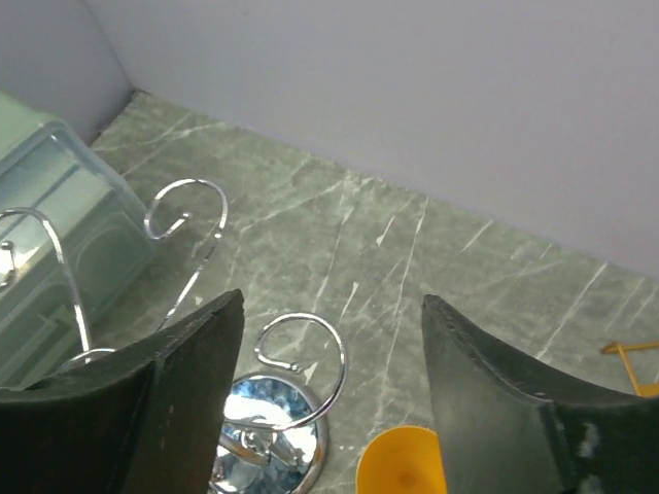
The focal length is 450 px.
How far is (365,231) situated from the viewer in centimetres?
61.1

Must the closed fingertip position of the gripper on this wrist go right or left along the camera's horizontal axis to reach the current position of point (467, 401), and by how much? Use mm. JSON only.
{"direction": "right", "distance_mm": 27}

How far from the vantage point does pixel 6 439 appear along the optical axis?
0.165ft

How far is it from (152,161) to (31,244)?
11.39 inches

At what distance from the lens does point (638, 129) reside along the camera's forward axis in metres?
0.388

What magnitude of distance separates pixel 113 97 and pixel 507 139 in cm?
65.7

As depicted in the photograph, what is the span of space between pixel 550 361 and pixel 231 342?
18.92 inches

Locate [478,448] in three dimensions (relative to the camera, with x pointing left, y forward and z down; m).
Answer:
(-0.028, 0.082, 0.037)

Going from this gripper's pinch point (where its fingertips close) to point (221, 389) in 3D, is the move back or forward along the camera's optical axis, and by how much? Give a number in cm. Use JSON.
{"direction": "back", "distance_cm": 2.4}

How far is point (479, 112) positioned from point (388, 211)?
19.5cm

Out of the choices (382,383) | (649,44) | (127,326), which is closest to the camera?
(649,44)

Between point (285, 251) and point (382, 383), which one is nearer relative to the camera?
point (382, 383)

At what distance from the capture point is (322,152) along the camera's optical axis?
67.2cm

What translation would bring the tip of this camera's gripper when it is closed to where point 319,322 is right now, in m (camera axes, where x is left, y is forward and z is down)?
(0.012, 0.406, 0.076)

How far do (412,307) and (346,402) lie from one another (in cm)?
14.0

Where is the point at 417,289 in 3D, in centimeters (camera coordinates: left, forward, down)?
(-11.2, 56.6, 5.4)

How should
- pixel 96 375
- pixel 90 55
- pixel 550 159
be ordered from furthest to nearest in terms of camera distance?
pixel 90 55 → pixel 550 159 → pixel 96 375

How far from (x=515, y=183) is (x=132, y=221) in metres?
0.453

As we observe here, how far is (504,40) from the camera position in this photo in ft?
1.268

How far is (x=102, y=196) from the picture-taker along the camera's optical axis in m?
0.473

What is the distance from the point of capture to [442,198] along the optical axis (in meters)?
0.616

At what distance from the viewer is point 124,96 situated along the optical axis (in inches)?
31.41

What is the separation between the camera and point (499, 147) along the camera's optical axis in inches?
19.38

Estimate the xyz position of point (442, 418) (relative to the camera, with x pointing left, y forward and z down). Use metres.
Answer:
(-0.028, 0.111, 0.043)

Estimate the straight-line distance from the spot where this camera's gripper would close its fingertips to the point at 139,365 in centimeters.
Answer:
7.4

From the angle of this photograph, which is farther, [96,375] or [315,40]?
[315,40]
